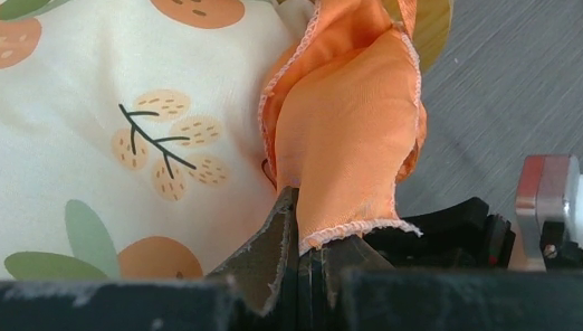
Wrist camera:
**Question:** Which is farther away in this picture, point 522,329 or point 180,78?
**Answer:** point 180,78

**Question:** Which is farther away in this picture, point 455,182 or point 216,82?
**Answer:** point 455,182

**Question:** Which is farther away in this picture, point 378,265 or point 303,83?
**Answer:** point 303,83

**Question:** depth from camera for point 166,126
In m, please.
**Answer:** approximately 0.172 m

